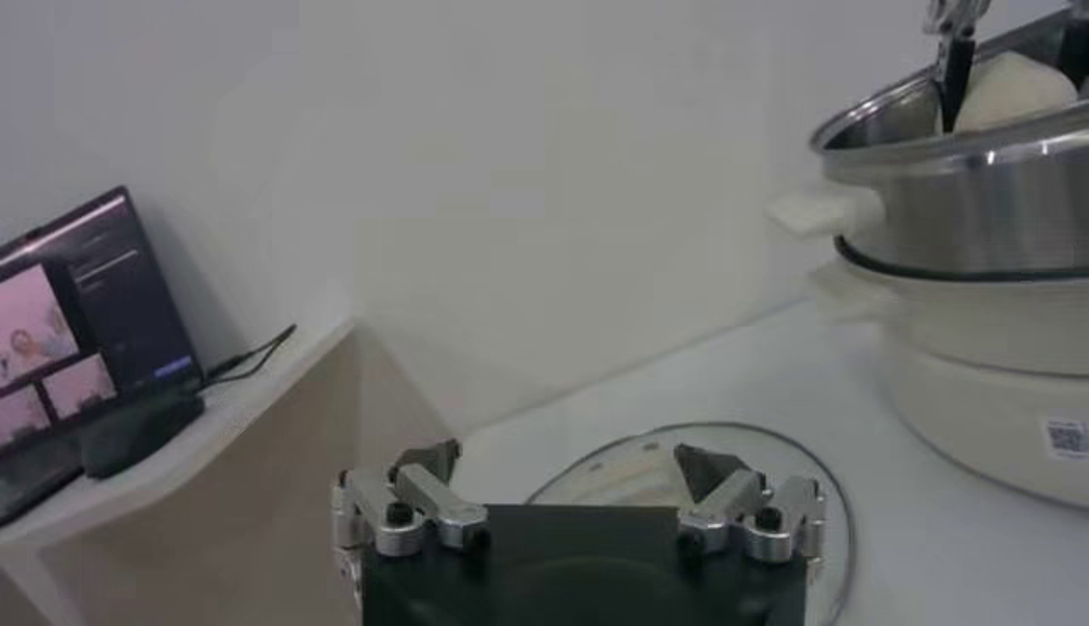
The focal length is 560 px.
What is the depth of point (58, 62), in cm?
62.6
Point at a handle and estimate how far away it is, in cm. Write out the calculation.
Location: (829, 210)
Opposite edges: (768, 214), (881, 204)
Size in pixels = √((881 − 768)² + (214 − 204)²) = 113 px
True size ≈ 6.6 cm
Distance = focal length × true size / size in pixels = 560 × 6.6 / 113 = 32.7 cm
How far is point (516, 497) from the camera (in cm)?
54.4
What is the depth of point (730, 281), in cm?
65.3
